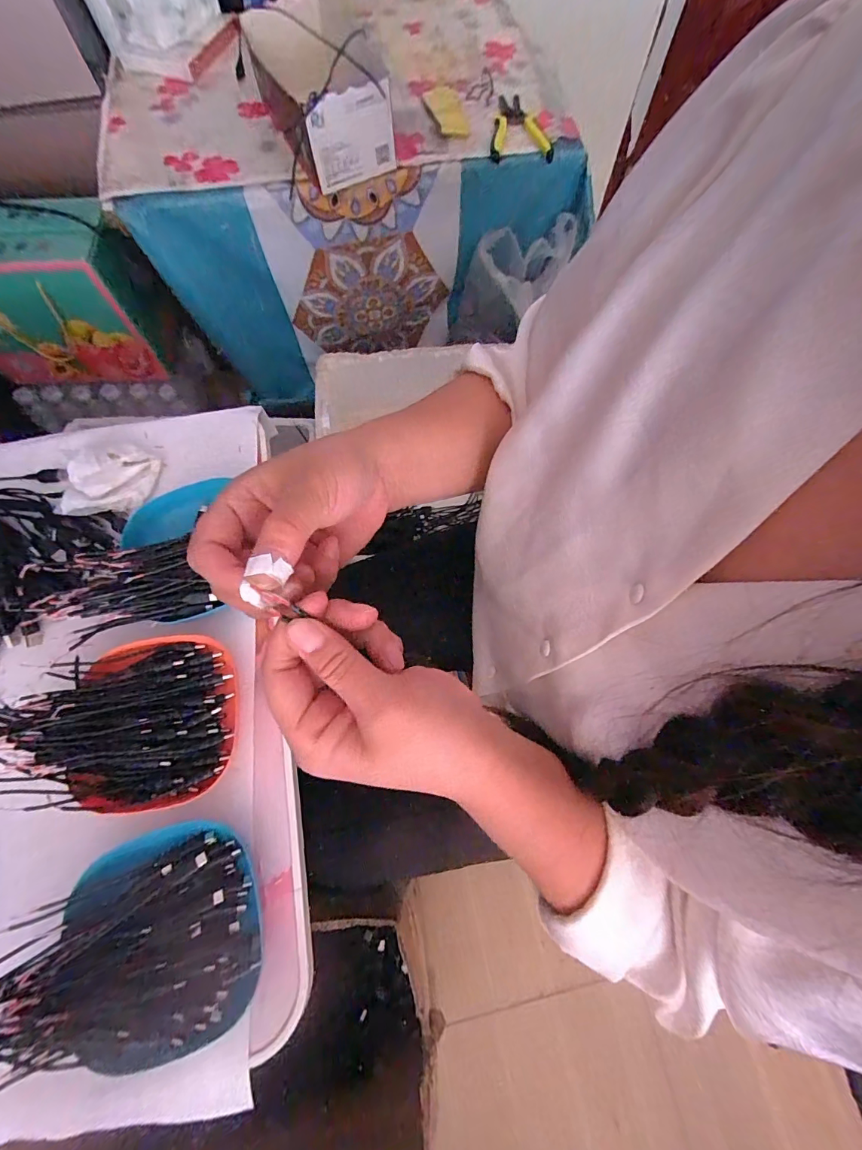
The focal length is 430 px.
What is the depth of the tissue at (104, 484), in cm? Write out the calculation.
Edge pixels: (62, 482), (158, 481)
Physical size parallel to the image plane ≈ 10.0 cm
Size in the image = √((158 - 62)² + (482 - 481)²) = 96 px
Distance from the camera = focal length × physical size / size in the image = 430 × 10.0 / 96 = 44.8 cm
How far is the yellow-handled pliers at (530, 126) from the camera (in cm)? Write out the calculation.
Edge pixels: (499, 96), (499, 161)
Physical size parallel to the image plane ≈ 10.0 cm
Size in the image = 161 - 96 = 65 px
Distance from the camera = focal length × physical size / size in the image = 430 × 10.0 / 65 = 66.2 cm
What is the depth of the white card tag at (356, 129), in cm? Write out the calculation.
Edge pixels: (330, 92), (354, 185)
Physical size parallel to the image plane ≈ 12.9 cm
Size in the image = √((354 - 330)² + (185 - 92)²) = 96 px
Distance from the camera = focal length × physical size / size in the image = 430 × 12.9 / 96 = 57.8 cm
